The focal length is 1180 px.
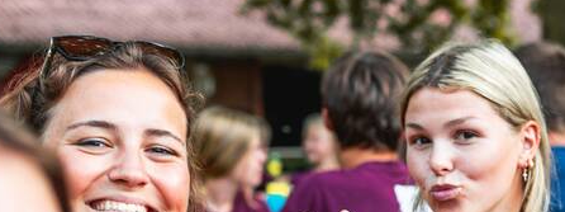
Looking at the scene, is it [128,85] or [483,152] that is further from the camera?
[483,152]

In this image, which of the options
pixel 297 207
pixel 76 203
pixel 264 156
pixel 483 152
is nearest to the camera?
pixel 76 203

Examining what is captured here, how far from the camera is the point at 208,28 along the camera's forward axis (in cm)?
2523

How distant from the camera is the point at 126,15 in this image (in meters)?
25.9

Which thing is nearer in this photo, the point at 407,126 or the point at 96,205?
the point at 96,205

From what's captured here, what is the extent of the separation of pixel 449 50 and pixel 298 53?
21.2m

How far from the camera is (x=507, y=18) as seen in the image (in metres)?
14.7

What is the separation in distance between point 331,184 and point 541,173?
113 centimetres

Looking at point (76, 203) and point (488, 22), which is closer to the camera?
point (76, 203)

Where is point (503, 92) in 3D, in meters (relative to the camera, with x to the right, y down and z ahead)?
(0.56, -0.04, 2.99)

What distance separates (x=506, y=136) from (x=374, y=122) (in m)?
1.38

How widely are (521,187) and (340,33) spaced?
19983 millimetres

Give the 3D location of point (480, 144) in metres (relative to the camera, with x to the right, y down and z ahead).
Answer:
(0.49, 0.09, 2.93)

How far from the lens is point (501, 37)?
1442 cm

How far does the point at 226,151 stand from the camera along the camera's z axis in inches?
249

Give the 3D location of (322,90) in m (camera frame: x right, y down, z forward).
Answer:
(0.15, -0.06, 4.55)

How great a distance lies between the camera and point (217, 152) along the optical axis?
6343 mm

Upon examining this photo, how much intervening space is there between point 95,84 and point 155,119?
15 centimetres

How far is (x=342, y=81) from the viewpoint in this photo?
4455mm

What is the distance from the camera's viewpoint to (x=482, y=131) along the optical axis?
9.62 ft

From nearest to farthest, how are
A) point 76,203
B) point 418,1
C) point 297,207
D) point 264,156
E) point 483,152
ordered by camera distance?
point 76,203 → point 483,152 → point 297,207 → point 264,156 → point 418,1

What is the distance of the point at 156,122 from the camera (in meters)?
2.44

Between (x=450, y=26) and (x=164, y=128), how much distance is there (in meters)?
11.8
